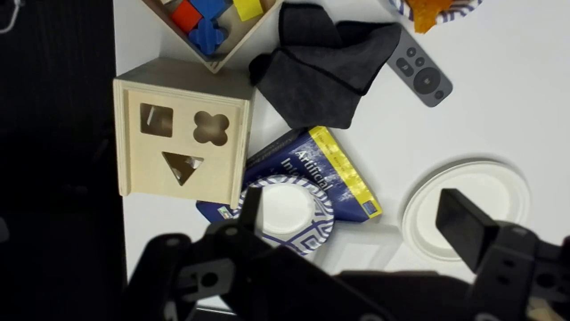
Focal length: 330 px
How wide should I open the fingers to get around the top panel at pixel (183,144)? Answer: Probably around 12.9 cm.
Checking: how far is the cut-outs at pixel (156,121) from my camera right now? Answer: It's 39.9 cm away.
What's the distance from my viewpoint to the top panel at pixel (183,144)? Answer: I'd say 37.4 cm.
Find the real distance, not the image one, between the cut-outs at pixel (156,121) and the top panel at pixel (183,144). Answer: My estimate is 5.6 cm.
